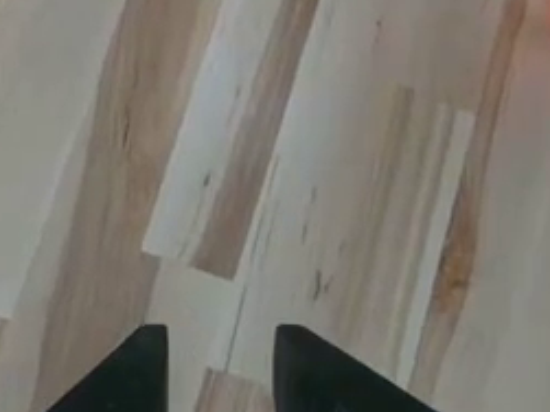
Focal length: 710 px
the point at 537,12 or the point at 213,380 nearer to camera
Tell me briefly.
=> That's the point at 213,380.
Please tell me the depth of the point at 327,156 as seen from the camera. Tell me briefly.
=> 33.9 cm.
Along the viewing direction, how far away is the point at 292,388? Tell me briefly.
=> Around 9.5 cm.
